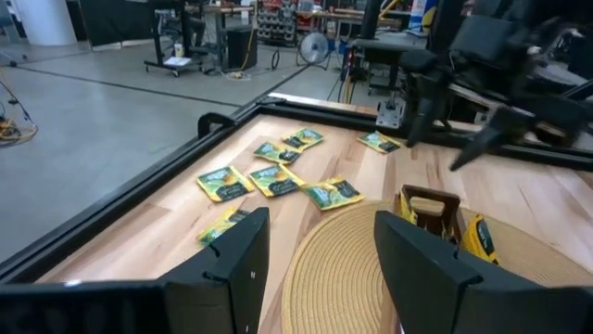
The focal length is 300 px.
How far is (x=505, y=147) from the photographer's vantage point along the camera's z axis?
23.82 inches

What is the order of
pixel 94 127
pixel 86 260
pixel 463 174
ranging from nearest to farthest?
pixel 86 260
pixel 463 174
pixel 94 127

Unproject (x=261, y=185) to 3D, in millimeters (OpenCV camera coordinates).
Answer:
(-58, 24, 465)

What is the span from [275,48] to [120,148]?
13.157 feet

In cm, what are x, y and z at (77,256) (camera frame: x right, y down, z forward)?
(-24.5, 9.6, 32.8)

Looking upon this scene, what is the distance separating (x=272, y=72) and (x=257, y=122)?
409.0 centimetres

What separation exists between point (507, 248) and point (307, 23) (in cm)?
591.2

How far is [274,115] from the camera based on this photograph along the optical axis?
730 millimetres

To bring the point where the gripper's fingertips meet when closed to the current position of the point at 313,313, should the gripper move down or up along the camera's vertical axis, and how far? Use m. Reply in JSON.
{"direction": "down", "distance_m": 0.117}

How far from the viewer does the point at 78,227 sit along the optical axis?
344 mm

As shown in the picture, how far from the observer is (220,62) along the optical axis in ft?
14.337

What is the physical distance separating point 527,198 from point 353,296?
0.376m

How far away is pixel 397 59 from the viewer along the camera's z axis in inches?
37.01

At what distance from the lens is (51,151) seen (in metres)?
2.234

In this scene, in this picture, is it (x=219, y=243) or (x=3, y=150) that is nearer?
(x=219, y=243)

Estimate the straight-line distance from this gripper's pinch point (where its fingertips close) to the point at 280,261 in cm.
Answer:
24.8

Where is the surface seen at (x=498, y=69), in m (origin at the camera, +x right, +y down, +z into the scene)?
(0.189, -0.095, 0.282)

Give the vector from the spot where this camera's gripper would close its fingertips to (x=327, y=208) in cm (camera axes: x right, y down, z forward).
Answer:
(3.0, 3.5, 31.7)

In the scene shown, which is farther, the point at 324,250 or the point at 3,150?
the point at 3,150

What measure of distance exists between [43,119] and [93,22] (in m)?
3.065

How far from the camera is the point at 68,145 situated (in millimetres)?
2332

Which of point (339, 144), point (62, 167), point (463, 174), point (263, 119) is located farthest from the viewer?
point (62, 167)

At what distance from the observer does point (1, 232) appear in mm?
1507

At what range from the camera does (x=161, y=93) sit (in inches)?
137.71

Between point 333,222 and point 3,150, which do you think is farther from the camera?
point 3,150

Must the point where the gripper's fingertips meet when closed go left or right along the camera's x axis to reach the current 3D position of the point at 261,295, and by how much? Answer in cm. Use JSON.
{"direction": "left", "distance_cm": 2.2}

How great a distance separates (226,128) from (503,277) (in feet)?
1.951
